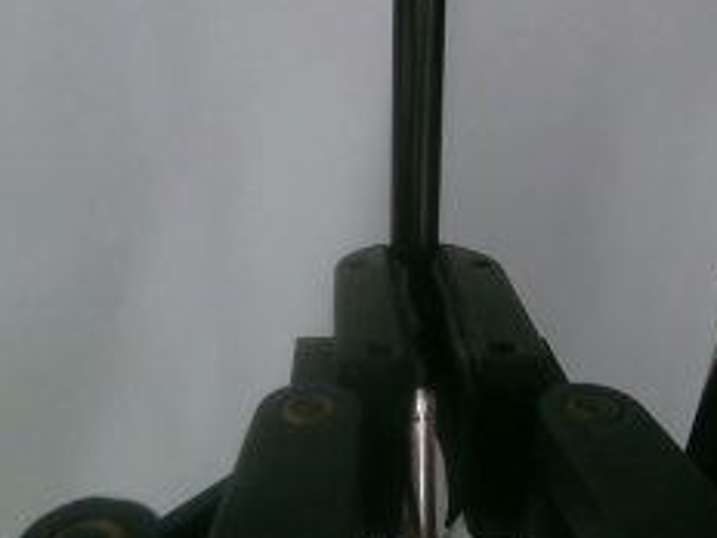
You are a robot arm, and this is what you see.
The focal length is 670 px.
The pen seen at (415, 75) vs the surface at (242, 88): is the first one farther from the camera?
no

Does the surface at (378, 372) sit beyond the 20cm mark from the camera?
no

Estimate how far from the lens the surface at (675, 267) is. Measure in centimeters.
roughly 19cm

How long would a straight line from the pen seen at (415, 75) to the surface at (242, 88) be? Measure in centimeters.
roughly 10cm

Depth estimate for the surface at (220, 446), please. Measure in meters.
roughly 0.17m

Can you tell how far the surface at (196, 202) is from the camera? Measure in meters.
roughly 0.17m

